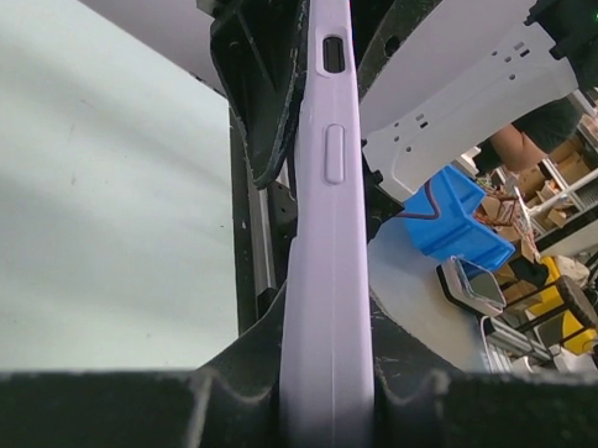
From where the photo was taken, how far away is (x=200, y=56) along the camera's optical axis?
0.71m

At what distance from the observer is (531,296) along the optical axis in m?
3.51

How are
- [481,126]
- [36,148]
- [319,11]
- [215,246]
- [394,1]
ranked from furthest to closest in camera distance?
[215,246] > [481,126] > [36,148] > [394,1] > [319,11]

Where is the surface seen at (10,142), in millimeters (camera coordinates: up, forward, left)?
(63, 386, 221)

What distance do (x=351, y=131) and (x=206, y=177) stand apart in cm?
45.6

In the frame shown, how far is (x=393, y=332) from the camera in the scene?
9.5cm

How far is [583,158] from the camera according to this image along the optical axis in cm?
387.1

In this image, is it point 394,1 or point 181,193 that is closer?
point 394,1

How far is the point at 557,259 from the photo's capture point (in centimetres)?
412.2

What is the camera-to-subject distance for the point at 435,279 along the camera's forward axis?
0.84 m

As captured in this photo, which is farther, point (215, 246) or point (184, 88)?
point (184, 88)

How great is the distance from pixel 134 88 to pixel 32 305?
300mm

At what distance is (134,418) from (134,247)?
39.8 centimetres

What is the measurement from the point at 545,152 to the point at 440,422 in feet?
5.79

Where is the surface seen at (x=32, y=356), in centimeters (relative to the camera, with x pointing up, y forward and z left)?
(-8.0, 30.5, 16.1)

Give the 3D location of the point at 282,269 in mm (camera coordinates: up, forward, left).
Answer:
(-49, 521, 17)

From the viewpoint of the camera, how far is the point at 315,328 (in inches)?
2.94

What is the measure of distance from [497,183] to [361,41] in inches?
164.08

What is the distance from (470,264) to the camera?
0.87 meters

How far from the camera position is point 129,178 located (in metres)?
0.46

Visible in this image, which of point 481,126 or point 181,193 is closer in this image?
point 481,126

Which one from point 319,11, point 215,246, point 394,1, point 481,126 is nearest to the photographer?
point 319,11

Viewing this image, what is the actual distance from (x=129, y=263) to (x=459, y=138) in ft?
1.01
